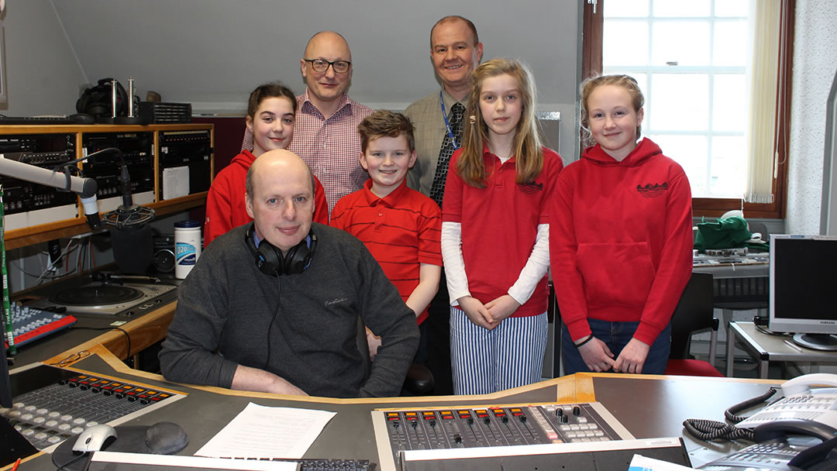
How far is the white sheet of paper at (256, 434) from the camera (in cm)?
135.8
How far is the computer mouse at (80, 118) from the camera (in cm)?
254.5
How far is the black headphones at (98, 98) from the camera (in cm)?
292.6
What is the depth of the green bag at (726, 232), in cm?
355.9
